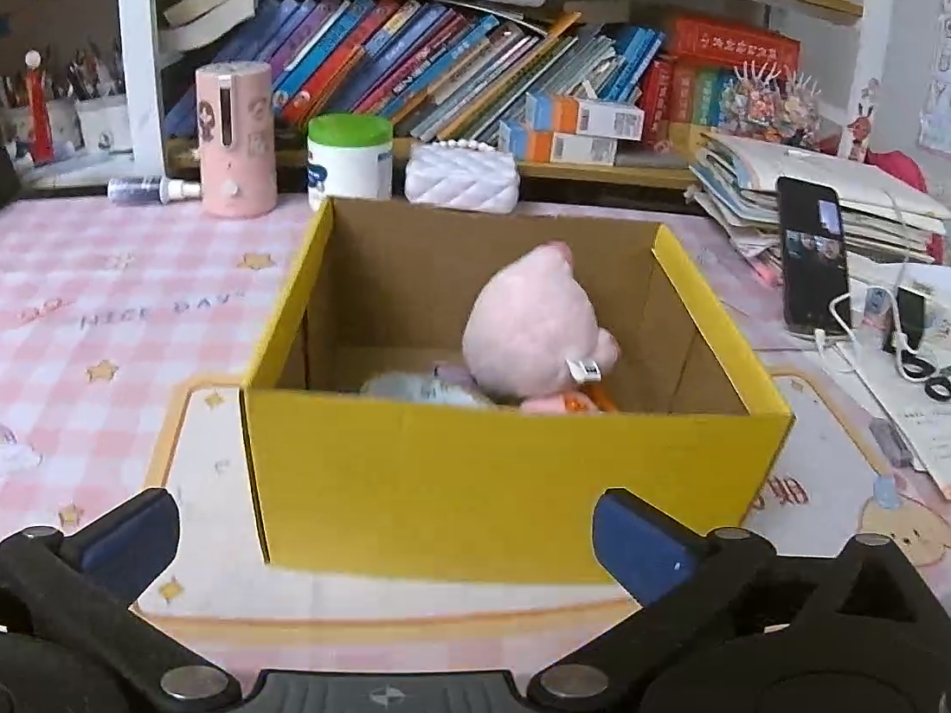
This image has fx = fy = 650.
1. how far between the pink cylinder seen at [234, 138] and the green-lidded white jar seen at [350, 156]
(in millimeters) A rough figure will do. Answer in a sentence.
The segment joining the pink cylinder and the green-lidded white jar has a length of 125 millimeters.
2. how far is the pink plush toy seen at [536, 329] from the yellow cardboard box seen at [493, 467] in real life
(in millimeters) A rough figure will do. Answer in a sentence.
The distance of the yellow cardboard box from the pink plush toy is about 104 millimeters.
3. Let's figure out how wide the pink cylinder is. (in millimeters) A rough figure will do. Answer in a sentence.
The physical width of the pink cylinder comes out to 82 millimeters.
